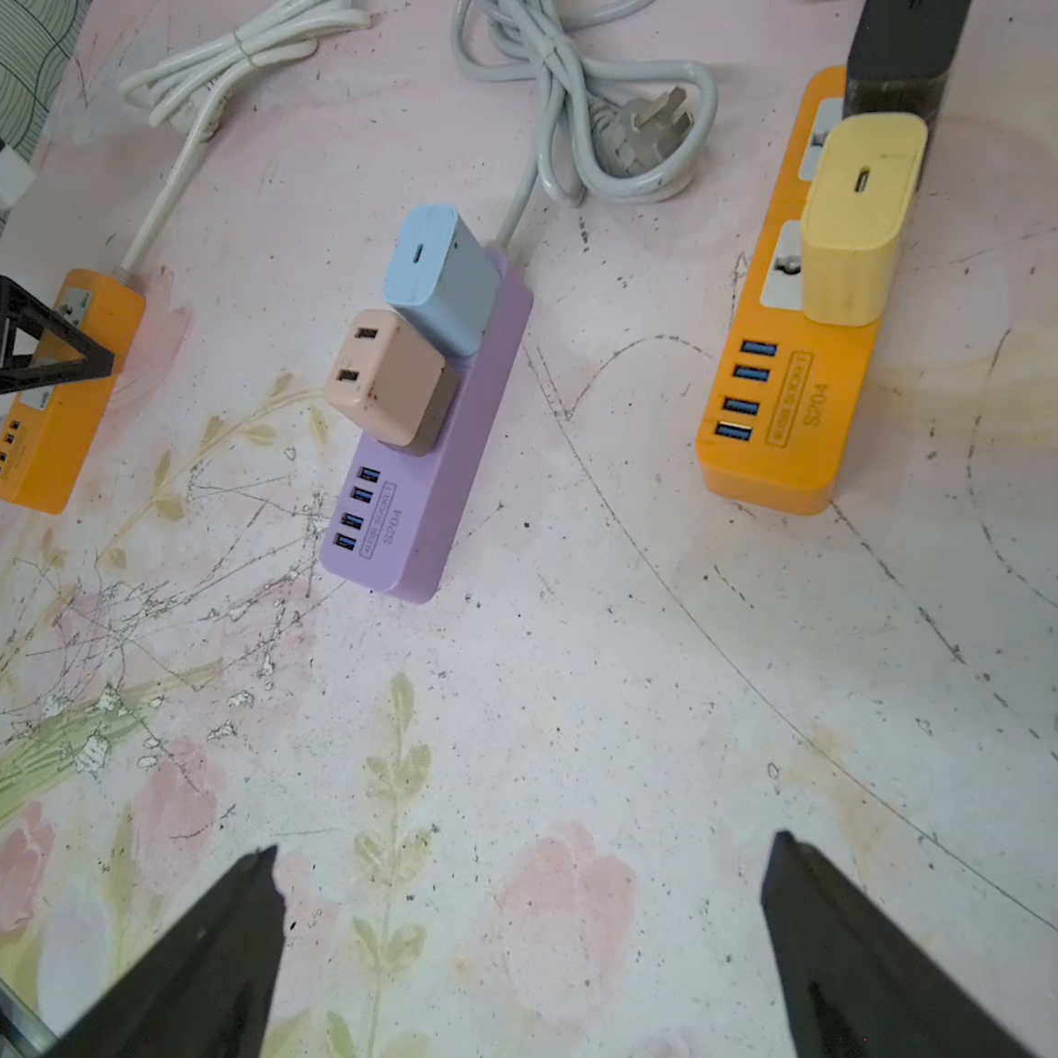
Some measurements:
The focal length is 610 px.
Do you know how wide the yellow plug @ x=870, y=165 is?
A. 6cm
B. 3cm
B. 3cm

